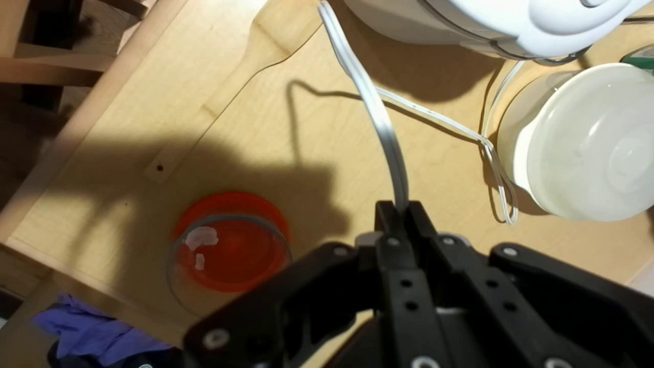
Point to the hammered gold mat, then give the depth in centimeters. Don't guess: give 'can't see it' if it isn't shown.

can't see it

Find the white bowl. Give the pixel, then the depth in centimeters. Don't guess: give 'can't see it' if it isn't shown.

587,143, 45.7 cm

